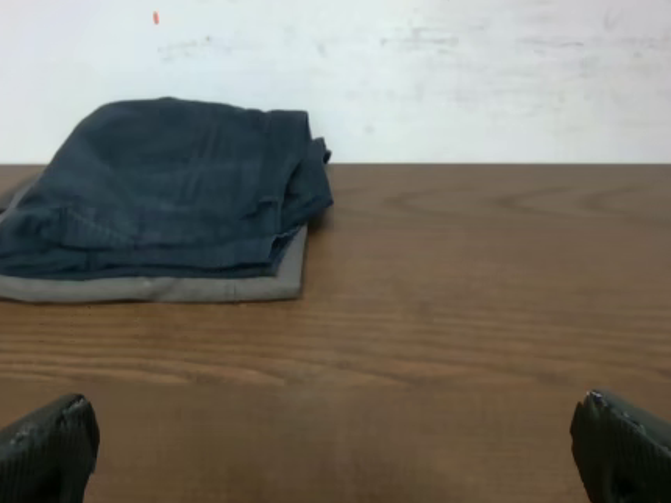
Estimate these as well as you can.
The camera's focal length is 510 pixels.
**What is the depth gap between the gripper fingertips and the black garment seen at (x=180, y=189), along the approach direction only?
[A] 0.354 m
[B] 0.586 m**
A

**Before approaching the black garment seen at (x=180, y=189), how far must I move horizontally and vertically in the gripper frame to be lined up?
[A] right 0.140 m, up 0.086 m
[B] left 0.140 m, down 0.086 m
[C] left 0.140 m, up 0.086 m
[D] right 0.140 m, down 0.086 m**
B

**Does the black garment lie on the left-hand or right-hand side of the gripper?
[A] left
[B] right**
A

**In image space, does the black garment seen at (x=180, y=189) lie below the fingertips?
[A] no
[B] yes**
A

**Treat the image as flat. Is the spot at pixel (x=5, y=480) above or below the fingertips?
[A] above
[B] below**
B

